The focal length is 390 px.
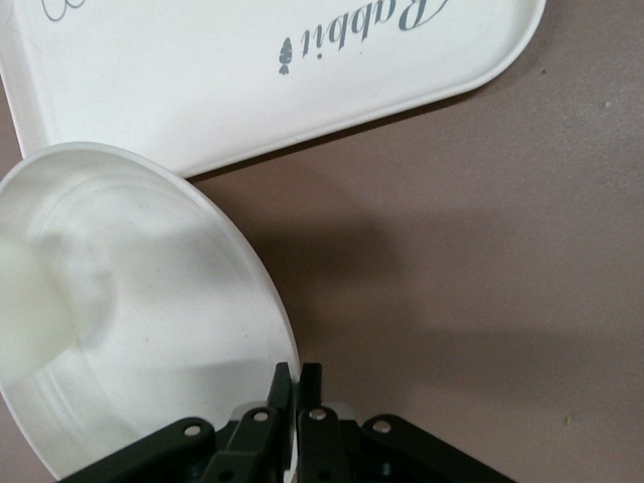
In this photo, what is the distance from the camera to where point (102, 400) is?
217mm

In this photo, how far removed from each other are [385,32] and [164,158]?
0.134 meters

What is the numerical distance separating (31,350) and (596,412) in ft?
0.895

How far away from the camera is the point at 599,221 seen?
0.153m

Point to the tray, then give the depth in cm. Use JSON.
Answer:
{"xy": [252, 82], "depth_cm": 19.2}

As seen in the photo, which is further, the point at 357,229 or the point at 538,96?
the point at 357,229

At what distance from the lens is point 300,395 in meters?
0.132

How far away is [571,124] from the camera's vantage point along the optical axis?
15.2 centimetres

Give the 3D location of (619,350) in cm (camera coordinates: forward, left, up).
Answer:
(15.7, -12.0, -4.4)

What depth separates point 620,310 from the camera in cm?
15.5

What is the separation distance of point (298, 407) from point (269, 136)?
4.94 inches

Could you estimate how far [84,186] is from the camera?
0.578 ft

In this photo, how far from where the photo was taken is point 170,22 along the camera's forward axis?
0.673 feet

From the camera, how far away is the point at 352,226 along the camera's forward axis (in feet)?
0.625

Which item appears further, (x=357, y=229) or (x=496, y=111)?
(x=357, y=229)

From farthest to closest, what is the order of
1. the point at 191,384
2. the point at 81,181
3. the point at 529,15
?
the point at 191,384 > the point at 81,181 > the point at 529,15

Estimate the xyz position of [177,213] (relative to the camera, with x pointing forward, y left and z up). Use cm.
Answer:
(17.4, 6.6, 1.3)

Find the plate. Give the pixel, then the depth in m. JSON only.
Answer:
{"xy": [152, 303], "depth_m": 0.199}

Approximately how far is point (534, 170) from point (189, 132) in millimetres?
169
